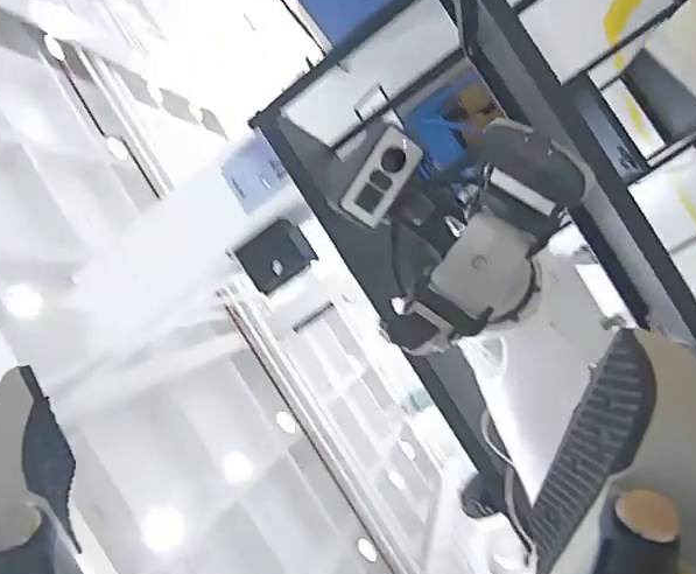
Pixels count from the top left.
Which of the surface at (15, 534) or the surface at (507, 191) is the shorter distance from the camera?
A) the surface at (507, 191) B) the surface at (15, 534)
B)
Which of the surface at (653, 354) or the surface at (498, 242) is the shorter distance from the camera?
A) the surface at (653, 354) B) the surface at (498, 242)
A)
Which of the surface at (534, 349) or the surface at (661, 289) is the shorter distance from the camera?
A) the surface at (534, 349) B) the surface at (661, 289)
A)
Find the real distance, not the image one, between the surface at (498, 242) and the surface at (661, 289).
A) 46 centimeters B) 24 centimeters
A)
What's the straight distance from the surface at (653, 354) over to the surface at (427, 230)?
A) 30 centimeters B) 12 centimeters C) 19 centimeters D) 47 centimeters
A)
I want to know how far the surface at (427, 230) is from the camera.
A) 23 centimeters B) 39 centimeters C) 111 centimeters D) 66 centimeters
B)
